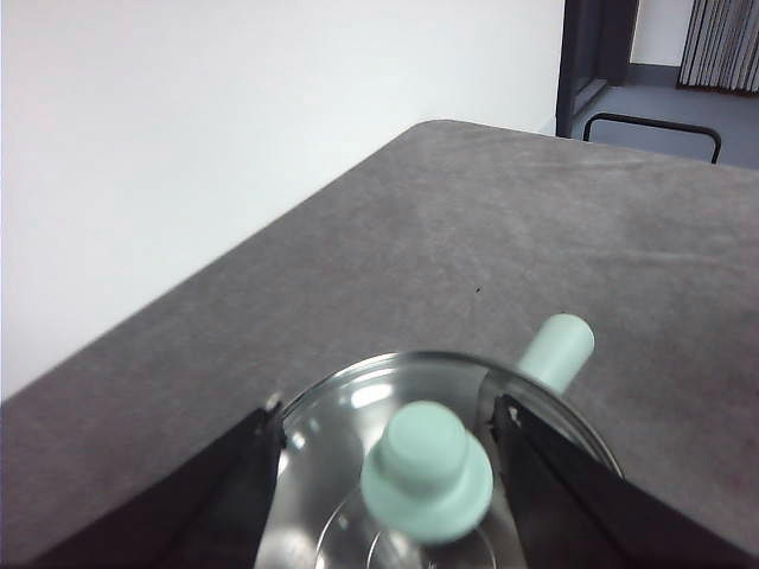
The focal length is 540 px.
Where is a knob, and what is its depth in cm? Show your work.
Pixel: (427, 471)
Edges: (377, 442), (486, 512)
Size in the image = √((486 - 377)² + (512 - 442)²) = 130 px
Actual size ≈ 4.6 cm
Depth = focal length · actual size / size in the image = 540 · 4.6 / 130 = 19.1 cm
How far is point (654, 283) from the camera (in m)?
0.529
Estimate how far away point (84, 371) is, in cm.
49.8
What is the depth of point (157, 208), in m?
0.549
